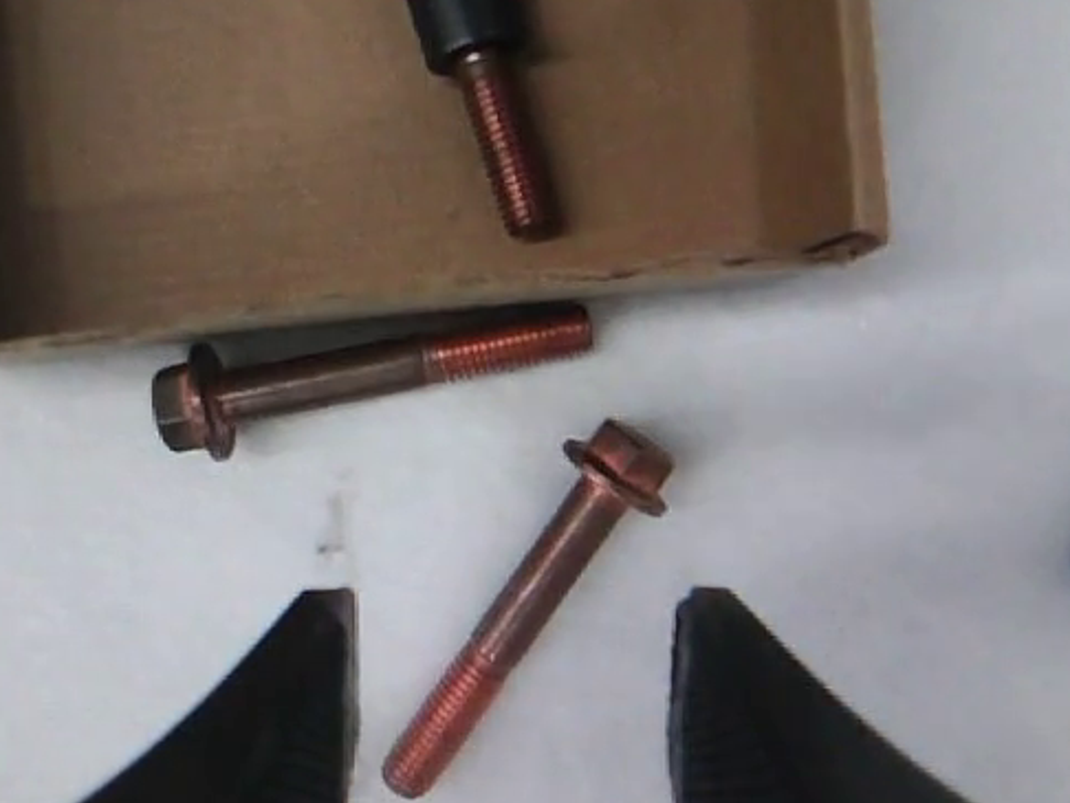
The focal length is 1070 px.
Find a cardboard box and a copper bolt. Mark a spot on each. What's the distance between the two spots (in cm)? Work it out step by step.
Cardboard box: at (100, 117), depth: about 20.0 cm
Copper bolt: at (624, 467), depth: about 18.5 cm
Gap across the image: about 11.5 cm
Depth gap = 20.0 - 18.5 = 1.5 cm
Distance = sqrt(gap across the image^2 + depth gap^2) = sqrt(11.5^2 + 1.5^2) = 11.6 cm
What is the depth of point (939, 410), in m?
0.20
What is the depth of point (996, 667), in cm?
19.5
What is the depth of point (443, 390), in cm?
20.0
